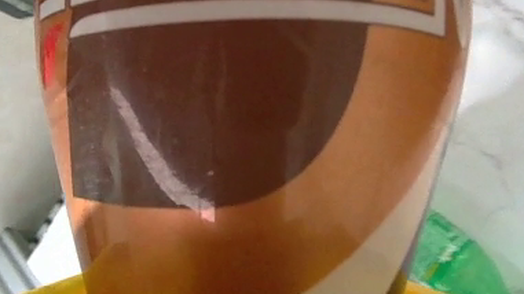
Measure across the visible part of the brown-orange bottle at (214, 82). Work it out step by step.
True size ≈ 5.1 cm
Edge pixels: (41, 82), (461, 82)
Size in the image = 461 - 41 = 420 px
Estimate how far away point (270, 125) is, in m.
0.054
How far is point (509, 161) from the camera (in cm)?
40.3
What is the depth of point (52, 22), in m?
0.066
